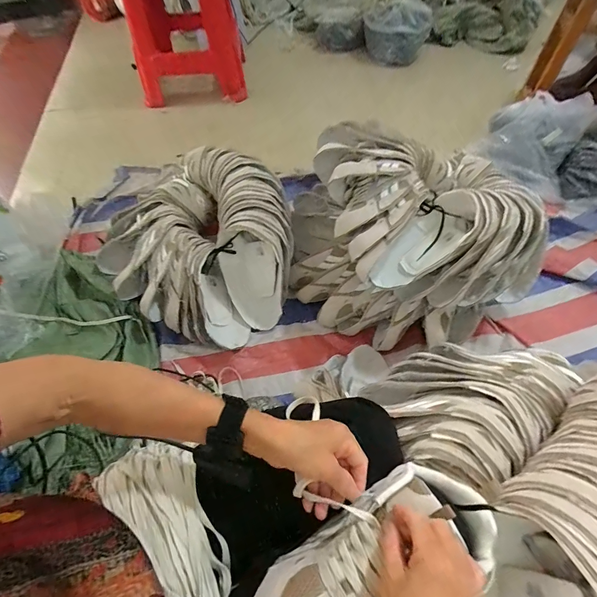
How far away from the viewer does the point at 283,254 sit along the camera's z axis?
0.770m

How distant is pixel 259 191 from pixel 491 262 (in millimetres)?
523

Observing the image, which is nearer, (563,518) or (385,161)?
(563,518)

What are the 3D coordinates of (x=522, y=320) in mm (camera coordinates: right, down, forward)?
(535, 53, 818)

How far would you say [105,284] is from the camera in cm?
82.1

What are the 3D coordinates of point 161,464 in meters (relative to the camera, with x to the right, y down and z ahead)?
(-0.158, 0.191, 0.395)

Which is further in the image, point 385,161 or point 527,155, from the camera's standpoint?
point 527,155

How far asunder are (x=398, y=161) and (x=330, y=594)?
28.14 inches

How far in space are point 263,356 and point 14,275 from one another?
0.625 m

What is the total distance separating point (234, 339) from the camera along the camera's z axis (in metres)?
0.791

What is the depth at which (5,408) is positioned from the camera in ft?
0.871

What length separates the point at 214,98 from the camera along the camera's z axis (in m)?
1.380

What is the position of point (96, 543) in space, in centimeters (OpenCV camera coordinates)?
(-16.0, 19.4, 27.1)

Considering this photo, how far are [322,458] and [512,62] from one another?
180.4cm

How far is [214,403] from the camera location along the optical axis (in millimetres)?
316

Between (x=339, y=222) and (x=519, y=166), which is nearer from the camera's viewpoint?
(x=339, y=222)

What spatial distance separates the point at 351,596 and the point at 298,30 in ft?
6.595

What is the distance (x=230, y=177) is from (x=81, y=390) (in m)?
0.662

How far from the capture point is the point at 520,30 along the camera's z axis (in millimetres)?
1393

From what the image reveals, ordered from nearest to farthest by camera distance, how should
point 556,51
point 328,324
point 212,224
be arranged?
point 328,324 → point 212,224 → point 556,51

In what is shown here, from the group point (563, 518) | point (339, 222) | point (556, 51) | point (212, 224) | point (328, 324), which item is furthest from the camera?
point (556, 51)

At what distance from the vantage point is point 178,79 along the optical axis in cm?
128.6

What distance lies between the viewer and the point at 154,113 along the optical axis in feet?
4.522
